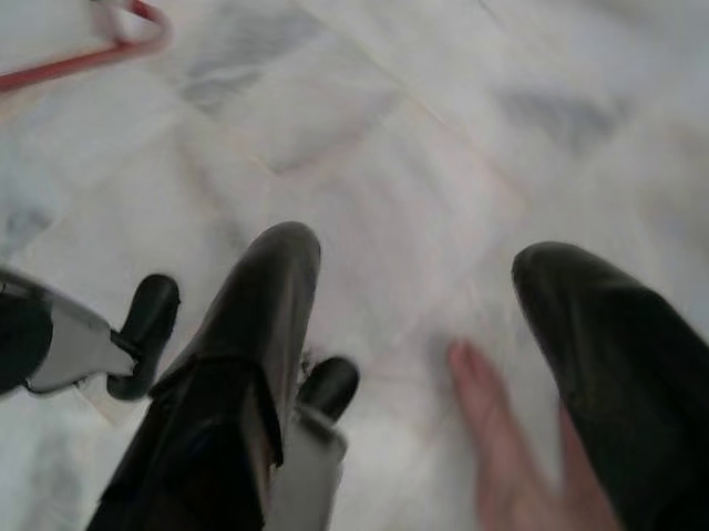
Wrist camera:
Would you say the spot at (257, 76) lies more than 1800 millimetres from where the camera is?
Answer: Nope
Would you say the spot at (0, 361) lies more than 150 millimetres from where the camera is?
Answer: Yep
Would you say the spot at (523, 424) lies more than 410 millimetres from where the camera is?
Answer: Yep
